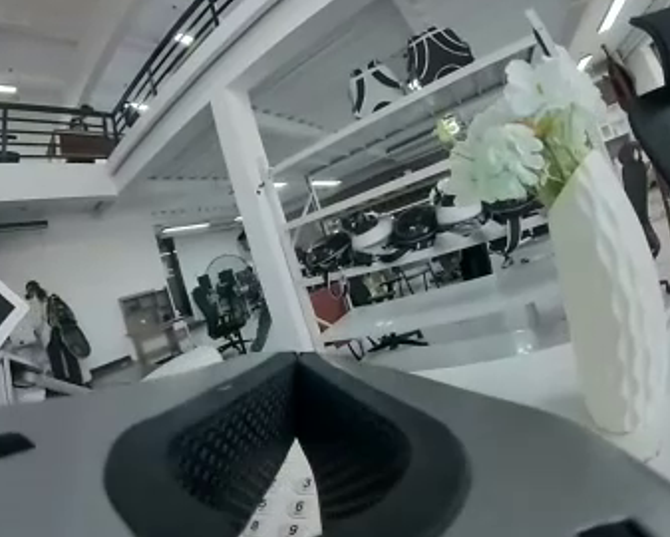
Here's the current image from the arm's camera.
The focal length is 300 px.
Which of these two is further from the camera: pixel column 480, row 281, pixel column 464, row 313?
Answer: pixel column 480, row 281
What's the depth of pixel column 110, row 241 in this frame, in m? Number only.
Answer: 4.17
Out of pixel column 132, row 44 and pixel column 223, row 46, which is closer in?
Answer: pixel column 223, row 46
Please report the distance between the lens and pixel column 231, row 8. Use m. Number only.
Answer: 2.03
Measure the straight-line distance from pixel column 438, row 303 to pixel column 464, row 313. Use m. Number only.
Answer: 0.34
